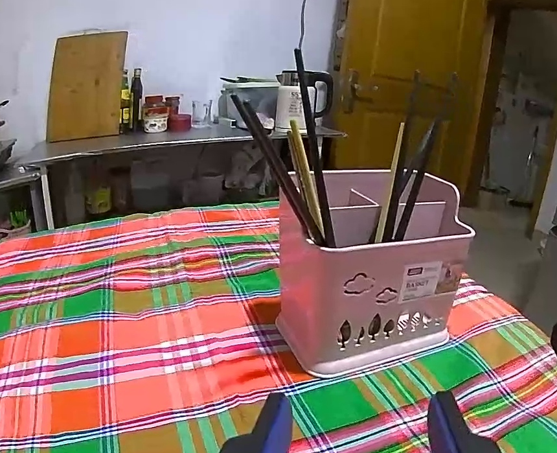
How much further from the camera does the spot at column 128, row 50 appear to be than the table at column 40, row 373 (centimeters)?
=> 119.6
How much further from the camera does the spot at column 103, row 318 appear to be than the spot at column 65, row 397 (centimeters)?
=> 9.2
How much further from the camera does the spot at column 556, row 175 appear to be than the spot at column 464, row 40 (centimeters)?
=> 71.7
